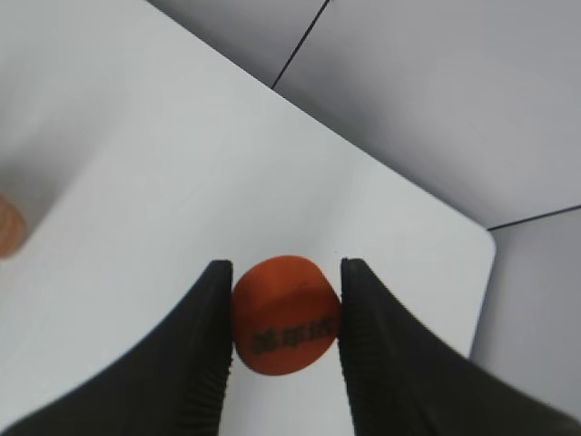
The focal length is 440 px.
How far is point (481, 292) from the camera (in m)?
0.59
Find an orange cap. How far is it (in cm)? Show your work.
Pixel: (286, 314)
Endpoints: (286, 255), (286, 374)
Span in the image = 374 − 255 = 119 px
Real span ≈ 3.0 cm
Distance = focal length × real span / span in the image = 440 × 3.0 / 119 = 11.1 cm
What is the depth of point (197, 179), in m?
0.51
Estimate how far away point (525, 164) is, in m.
0.60
